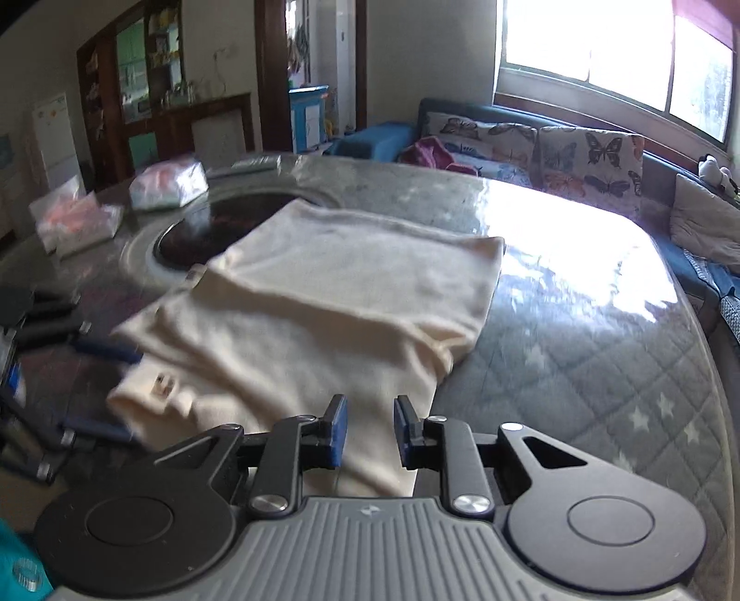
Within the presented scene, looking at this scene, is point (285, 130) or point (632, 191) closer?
point (632, 191)

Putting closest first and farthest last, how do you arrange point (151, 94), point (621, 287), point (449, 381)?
point (449, 381) → point (621, 287) → point (151, 94)

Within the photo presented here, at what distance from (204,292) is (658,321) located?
0.44 m

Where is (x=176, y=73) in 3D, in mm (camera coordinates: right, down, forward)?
(-1904, -2426, 2284)

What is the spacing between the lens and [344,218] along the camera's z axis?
0.40 m

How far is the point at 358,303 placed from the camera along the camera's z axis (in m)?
0.27

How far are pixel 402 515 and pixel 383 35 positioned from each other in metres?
2.26

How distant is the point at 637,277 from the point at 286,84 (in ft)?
8.78

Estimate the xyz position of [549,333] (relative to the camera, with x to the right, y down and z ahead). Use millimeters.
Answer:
(147, 10, 255)

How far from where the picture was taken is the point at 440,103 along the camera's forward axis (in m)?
1.60

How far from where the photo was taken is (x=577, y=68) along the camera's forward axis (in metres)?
1.65

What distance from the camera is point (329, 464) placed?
92 millimetres

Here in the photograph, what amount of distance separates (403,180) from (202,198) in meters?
0.34

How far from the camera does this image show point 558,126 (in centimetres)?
135.6

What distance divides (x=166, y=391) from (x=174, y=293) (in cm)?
11.1

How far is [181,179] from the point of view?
45.3 centimetres

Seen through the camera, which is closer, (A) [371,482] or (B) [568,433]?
(A) [371,482]

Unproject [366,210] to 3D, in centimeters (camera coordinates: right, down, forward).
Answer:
(-0.6, -14.5, 43.4)

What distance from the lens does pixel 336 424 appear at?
0.335ft

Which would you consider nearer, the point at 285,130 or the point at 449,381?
the point at 449,381

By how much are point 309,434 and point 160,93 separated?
3791 millimetres

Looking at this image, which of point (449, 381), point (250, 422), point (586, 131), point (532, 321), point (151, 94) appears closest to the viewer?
point (250, 422)

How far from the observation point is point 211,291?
0.26 meters
